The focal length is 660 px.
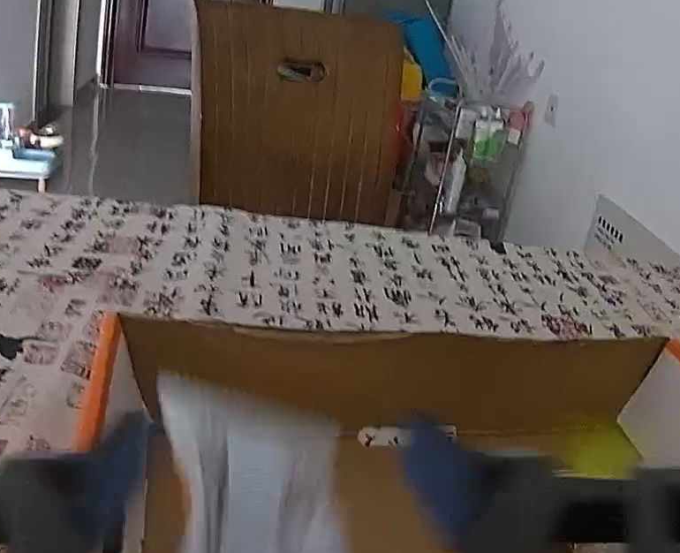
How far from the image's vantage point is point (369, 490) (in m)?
0.323

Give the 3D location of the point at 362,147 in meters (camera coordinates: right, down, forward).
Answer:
(0.043, -0.236, 1.204)

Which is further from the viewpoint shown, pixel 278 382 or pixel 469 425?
pixel 469 425

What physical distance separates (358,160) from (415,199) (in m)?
1.064

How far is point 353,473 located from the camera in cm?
33.2

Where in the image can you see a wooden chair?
(293, 108)

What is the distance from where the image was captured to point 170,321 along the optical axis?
304 mm

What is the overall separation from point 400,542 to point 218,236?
0.349m

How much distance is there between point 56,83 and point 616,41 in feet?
10.439

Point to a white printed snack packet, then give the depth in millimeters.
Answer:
[256, 487], 130 millimeters

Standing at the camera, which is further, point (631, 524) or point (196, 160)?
point (196, 160)

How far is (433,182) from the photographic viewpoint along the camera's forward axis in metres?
2.197

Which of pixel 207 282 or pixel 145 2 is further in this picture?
pixel 145 2

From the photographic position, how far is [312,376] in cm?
33.5

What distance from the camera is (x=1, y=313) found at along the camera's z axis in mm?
398

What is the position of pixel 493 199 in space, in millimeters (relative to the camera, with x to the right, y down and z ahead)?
(516, -256, 2168)

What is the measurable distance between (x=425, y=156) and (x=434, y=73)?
1.790ft

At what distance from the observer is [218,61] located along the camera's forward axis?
1.051 metres

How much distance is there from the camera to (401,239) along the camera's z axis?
2.121 feet

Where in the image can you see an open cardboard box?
[374,344]
